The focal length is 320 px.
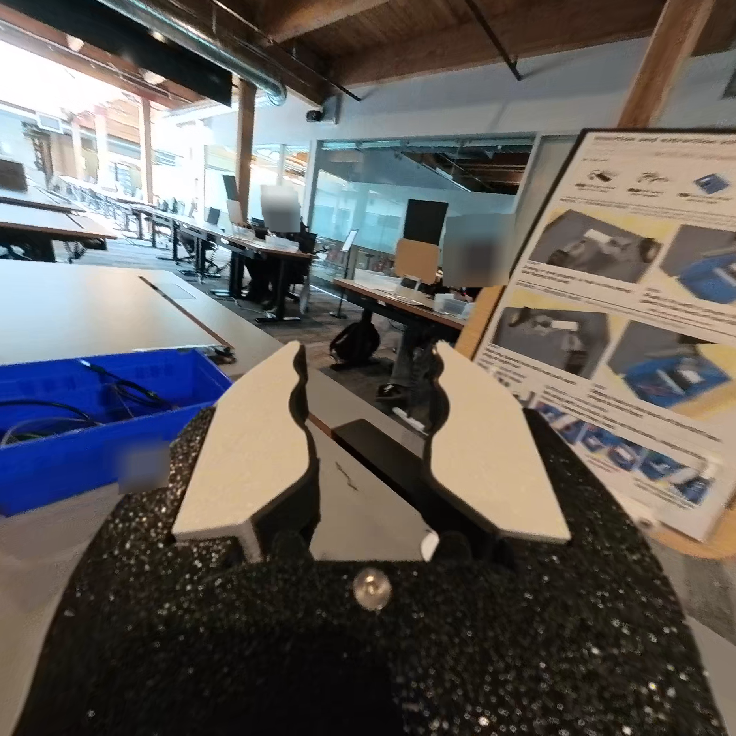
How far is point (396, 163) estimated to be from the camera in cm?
457.2

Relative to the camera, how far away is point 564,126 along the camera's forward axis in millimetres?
3106

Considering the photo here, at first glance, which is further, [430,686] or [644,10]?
[644,10]

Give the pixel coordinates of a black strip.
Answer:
(383, 447)

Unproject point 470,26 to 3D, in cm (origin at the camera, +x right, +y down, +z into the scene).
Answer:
(111.9, -372.3, 345.2)

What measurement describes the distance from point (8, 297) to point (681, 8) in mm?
3209

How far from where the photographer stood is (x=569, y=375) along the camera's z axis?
1.261ft

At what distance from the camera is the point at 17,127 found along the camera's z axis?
4610 mm

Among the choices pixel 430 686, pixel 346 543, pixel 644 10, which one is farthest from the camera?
pixel 644 10

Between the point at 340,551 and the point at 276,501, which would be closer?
the point at 276,501

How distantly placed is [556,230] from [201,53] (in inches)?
210.74

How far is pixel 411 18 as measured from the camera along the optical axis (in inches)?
142.00

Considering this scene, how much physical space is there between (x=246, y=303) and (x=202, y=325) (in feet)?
10.77

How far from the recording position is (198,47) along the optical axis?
12.126 ft

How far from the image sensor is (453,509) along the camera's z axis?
0.223ft

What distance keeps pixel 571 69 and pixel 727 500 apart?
429.8cm

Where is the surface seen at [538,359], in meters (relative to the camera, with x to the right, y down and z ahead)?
(0.218, -0.011, 0.404)

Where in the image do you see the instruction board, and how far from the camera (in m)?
(618,317), 0.366 m

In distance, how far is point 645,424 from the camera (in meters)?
0.34
